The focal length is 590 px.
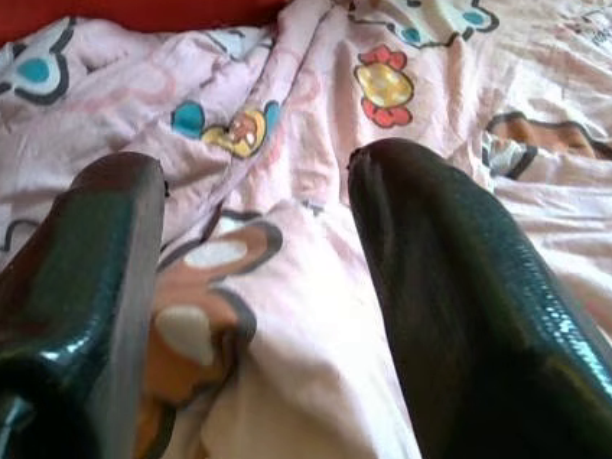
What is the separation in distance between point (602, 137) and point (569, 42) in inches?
7.45

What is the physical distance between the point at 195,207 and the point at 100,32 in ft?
0.65

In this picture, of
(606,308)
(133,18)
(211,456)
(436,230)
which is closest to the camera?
(436,230)

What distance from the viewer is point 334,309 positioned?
329 millimetres

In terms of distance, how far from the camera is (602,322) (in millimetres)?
435

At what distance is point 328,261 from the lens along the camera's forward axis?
0.37 metres

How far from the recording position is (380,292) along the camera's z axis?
0.310ft

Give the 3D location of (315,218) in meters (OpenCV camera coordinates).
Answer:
(0.005, -0.008, 0.409)

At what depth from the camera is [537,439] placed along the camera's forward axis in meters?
0.07

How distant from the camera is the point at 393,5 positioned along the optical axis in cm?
75.1

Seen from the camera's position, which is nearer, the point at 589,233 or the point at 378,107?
the point at 589,233

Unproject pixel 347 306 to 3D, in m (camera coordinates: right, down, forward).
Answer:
(0.022, 0.045, 0.342)

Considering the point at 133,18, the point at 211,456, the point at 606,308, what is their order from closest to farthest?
the point at 211,456, the point at 606,308, the point at 133,18

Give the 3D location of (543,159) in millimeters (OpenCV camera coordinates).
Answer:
(215, -65, 547)

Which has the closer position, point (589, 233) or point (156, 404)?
point (156, 404)

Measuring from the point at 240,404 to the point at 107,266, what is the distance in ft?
0.86

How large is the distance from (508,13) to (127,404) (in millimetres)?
811

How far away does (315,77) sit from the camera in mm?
604

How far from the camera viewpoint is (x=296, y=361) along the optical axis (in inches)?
11.42

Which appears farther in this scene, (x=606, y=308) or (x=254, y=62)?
(x=254, y=62)

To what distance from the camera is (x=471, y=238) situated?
6.8 cm

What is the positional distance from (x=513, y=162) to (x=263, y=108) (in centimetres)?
23.3

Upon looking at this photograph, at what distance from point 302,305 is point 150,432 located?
10.9cm
